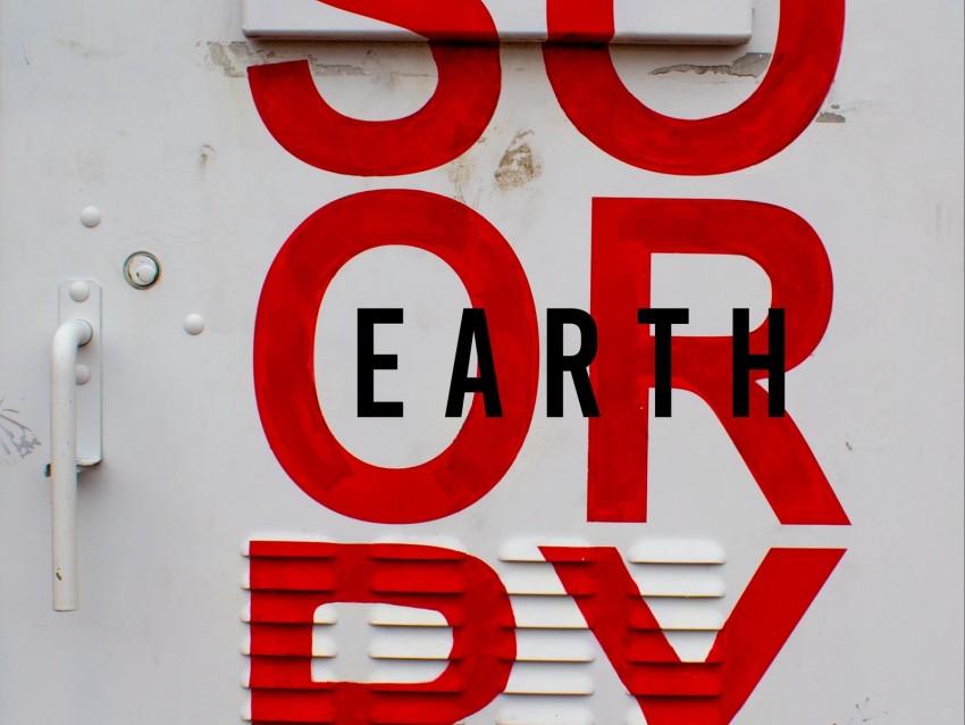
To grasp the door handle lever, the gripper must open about 2.9 cm.
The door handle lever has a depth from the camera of 82.2 cm.
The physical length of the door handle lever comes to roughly 20.0 cm.
